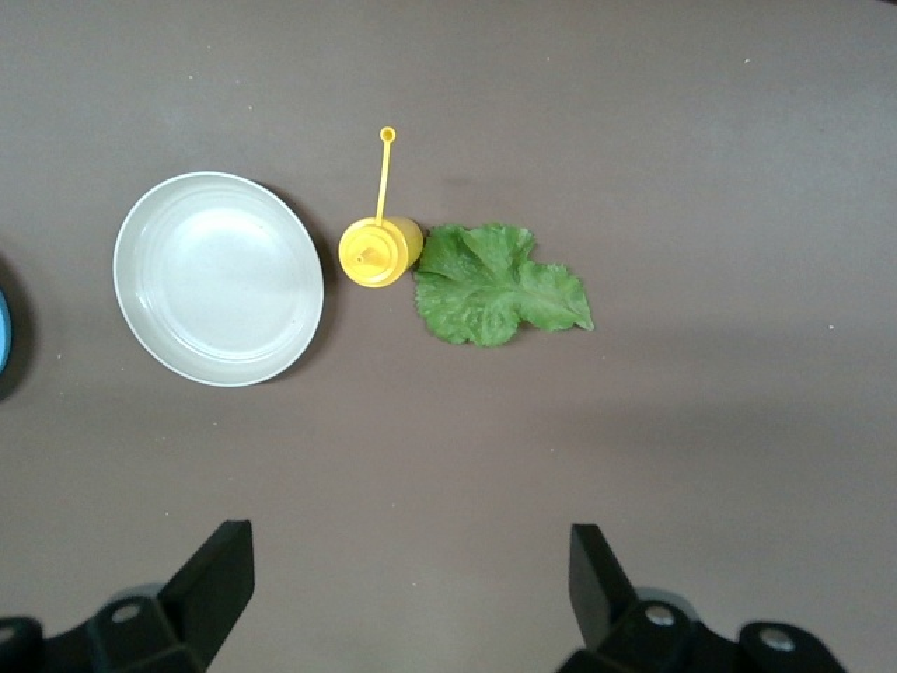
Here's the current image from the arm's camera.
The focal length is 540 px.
If the fingertips moved straight toward the lettuce leaf and could travel 84 cm, would they reach it?
A: No
B: Yes

B

With the gripper not moving, is it right or left that the cream-white plate at pixel 216,265 must go in the image to align with it?
A: left
B: right

B

Horizontally, is the yellow squeeze bottle to the left or right of the gripper in the frame?
A: left
B: right

A

If the gripper were moved 20 cm forward, would its fingertips pass beyond the cream-white plate at pixel 216,265?
A: Yes
B: No

B

